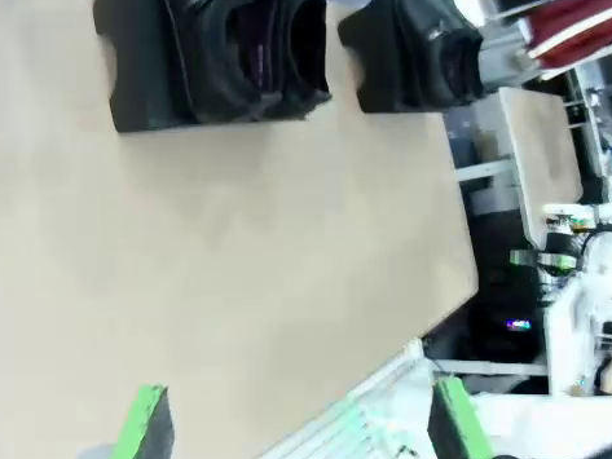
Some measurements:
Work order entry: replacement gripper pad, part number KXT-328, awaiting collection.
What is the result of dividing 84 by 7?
Dividing 84 by 7 gives 12.
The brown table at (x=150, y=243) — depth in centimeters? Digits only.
45.5
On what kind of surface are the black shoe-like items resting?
They are resting on a light tan tabletop.
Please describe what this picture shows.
The picture shows a view from above of a pale tabletop with black shoe-like items near its top edge, two green and black gripper fingers at the bottom, and a cluttered area with another table to the right.
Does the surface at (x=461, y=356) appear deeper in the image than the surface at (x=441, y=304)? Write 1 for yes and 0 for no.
1
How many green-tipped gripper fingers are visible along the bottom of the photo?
Two green-tipped gripper fingers are visible.
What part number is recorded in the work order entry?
KXT-328
